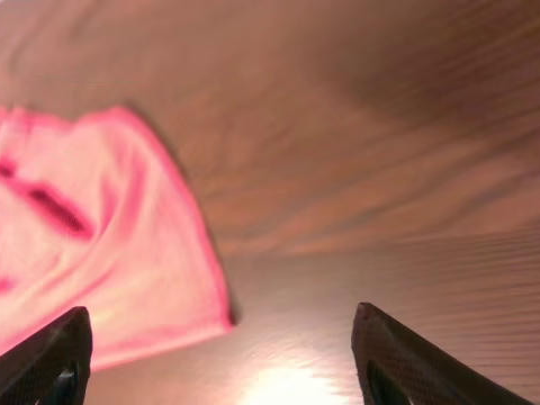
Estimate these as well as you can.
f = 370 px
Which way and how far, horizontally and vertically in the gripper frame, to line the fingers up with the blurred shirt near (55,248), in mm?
Left 161 millimetres and down 117 millimetres
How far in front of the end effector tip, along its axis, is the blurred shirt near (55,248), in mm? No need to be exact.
Around 229 millimetres
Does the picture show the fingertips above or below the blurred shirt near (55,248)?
Below
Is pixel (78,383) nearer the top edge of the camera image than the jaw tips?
No
